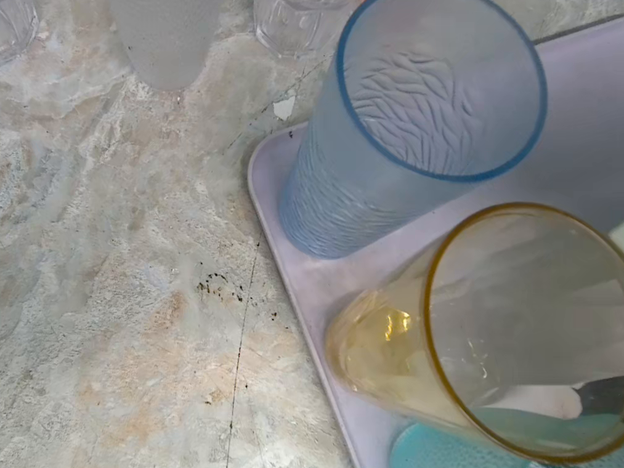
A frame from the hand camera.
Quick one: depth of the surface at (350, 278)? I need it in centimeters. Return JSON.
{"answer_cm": 30.1}
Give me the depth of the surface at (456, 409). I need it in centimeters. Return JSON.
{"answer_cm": 14.6}
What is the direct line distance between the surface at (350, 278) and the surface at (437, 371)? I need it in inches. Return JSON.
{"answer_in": 6.1}
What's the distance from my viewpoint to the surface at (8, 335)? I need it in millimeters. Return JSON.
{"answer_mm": 225}
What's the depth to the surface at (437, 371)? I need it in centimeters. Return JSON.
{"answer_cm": 14.7}
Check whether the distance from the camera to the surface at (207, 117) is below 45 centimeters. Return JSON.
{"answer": true}
